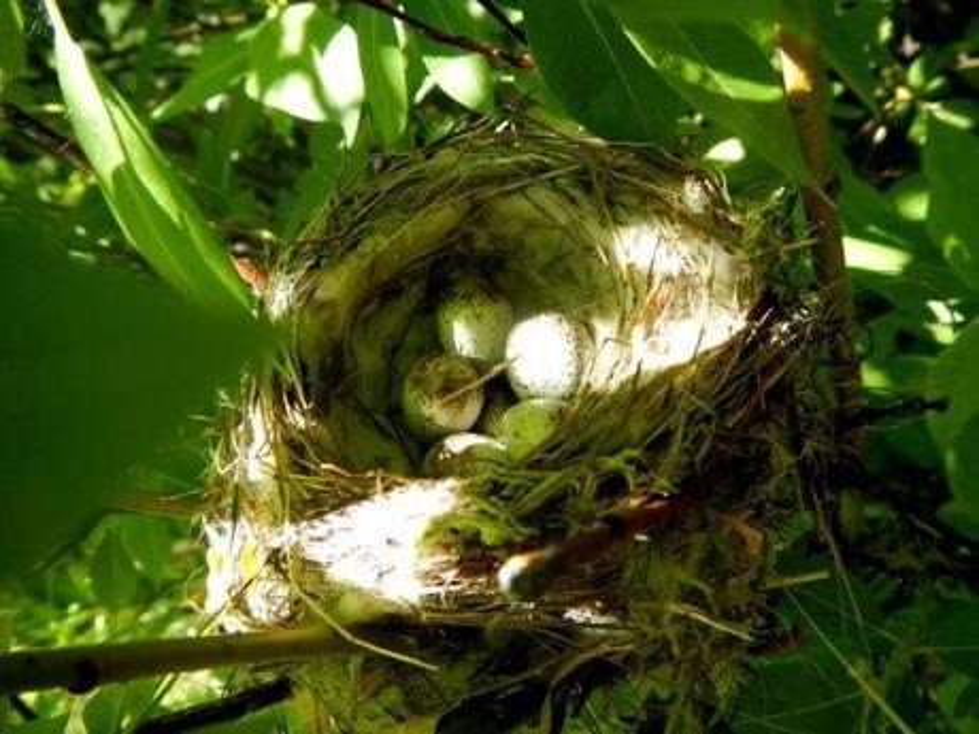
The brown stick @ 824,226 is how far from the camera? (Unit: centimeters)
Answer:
31 cm or so.
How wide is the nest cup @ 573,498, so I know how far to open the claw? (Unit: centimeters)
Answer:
Approximately 9 cm.
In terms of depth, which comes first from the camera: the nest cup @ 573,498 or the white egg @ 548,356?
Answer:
The nearer one is the nest cup.
